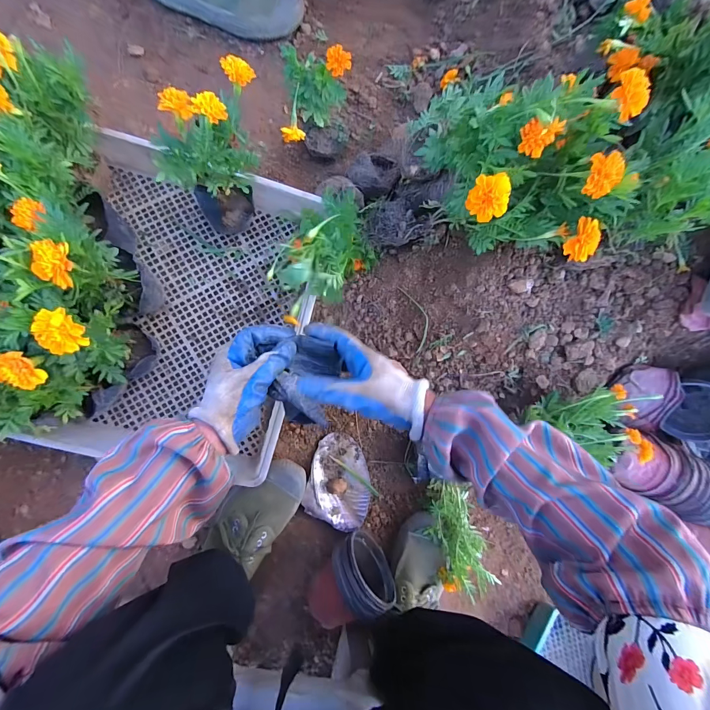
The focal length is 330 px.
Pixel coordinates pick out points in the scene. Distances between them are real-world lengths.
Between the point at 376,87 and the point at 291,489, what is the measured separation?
25.91 inches

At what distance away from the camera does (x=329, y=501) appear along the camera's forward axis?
50.9 cm

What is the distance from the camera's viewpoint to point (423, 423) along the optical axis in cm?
30.8

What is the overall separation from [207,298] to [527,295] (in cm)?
47.7

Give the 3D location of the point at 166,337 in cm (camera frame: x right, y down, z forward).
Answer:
(-28.2, -2.5, 48.7)

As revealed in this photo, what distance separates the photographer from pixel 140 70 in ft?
1.631

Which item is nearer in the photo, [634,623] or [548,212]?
[634,623]

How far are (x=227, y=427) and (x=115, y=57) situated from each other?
1.950 feet

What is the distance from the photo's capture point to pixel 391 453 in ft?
1.759

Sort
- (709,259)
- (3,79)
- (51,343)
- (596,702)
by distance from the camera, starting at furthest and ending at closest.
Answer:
(709,259), (3,79), (51,343), (596,702)

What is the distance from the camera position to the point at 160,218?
19.18 inches

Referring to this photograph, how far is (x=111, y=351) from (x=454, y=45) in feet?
2.269

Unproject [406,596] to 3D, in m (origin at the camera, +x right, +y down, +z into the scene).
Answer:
(0.074, 0.347, 0.468)

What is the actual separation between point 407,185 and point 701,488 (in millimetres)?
644

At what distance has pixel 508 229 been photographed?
0.379 metres

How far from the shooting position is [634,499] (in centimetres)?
25.4

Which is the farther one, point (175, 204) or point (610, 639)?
point (175, 204)

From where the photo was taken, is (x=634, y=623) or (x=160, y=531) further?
(x=160, y=531)

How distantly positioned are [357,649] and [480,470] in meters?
0.370

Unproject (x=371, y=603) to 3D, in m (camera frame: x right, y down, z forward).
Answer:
(0.021, 0.316, 0.415)

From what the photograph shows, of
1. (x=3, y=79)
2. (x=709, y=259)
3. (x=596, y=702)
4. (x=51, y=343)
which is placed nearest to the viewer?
(x=596, y=702)

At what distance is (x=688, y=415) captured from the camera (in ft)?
1.843

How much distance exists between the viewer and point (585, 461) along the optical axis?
0.308 m
